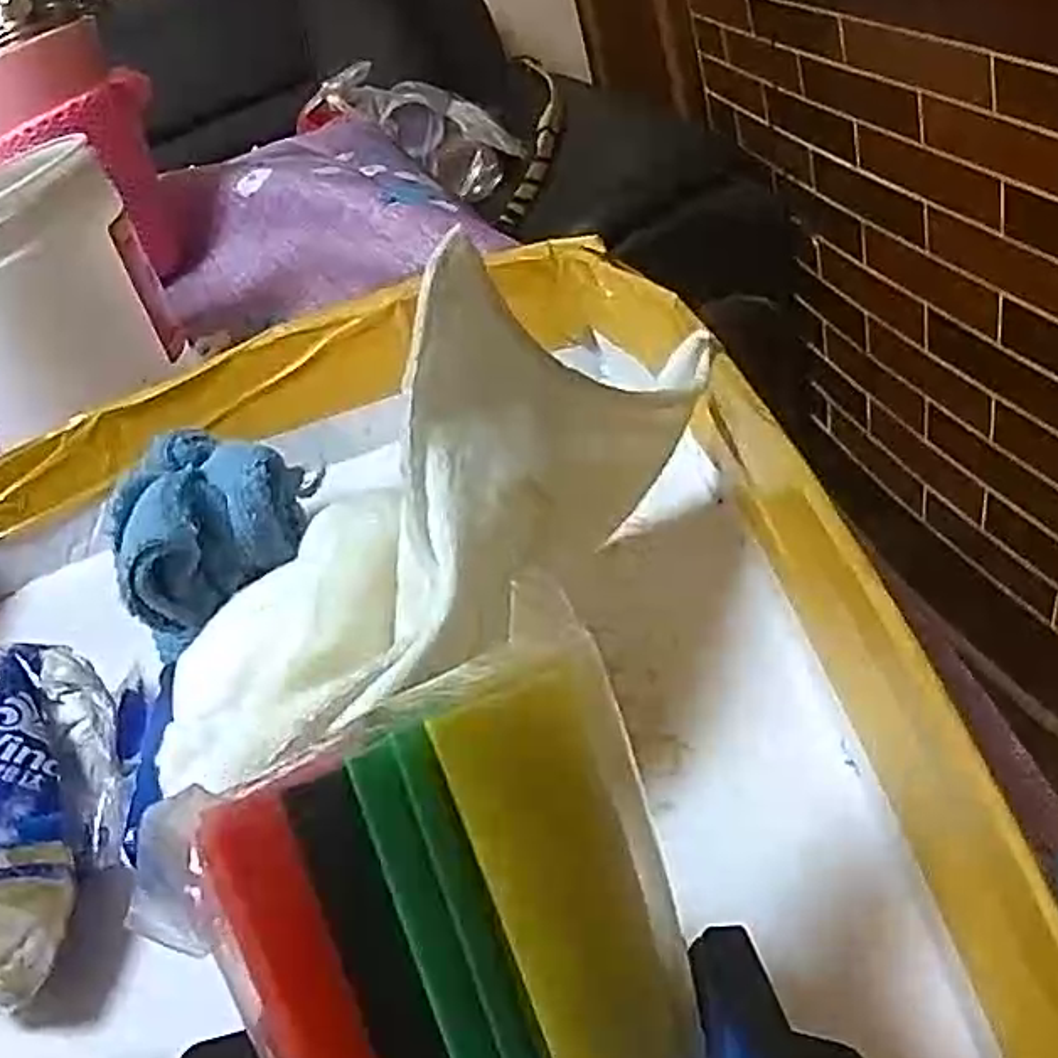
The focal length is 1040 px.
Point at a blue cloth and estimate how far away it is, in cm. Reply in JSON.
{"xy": [204, 511], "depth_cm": 22.1}
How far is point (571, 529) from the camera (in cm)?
17.4
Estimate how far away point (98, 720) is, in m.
0.22
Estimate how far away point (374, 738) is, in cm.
8.8
